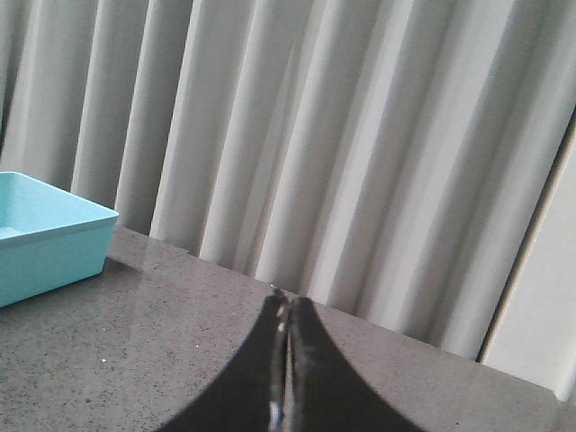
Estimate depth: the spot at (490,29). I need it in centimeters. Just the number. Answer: 65.9
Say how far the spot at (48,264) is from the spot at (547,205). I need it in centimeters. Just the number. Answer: 72.7
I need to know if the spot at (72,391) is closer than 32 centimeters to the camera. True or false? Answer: false
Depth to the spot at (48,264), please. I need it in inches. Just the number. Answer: 23.6
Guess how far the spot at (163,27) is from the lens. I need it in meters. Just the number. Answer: 0.841
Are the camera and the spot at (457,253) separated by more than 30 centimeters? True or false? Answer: true
